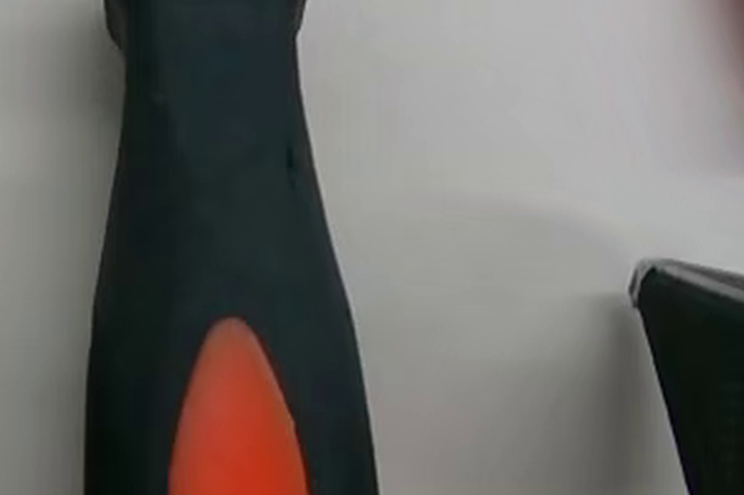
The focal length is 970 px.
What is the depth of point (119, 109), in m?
0.110
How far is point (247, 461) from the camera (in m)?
0.080
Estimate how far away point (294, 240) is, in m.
0.089
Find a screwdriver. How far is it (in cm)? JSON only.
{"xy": [237, 437], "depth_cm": 8.0}
